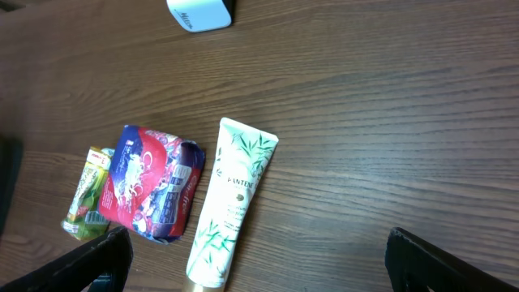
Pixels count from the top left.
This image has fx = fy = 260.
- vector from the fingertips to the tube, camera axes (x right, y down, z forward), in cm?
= (-1.2, -3.3, 21.0)
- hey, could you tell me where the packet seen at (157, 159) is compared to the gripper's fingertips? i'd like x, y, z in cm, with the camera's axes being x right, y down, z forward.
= (-12.0, -1.7, 22.4)
